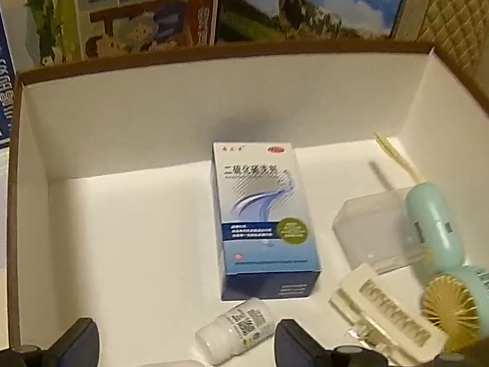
If this photo were flipped left to right, would the small white bottle near (237, 325) appear to the right or left of the mint hand fan?
A: right
B: left
A
If this photo were turned upside down, would the cream hair clip show up to the left or right of the small white bottle near (237, 325)?
A: right
B: left
B
Suppose the mint hand fan gets bumped rightward in the photo. Does that move it toward the centre?
A: no
B: yes
A
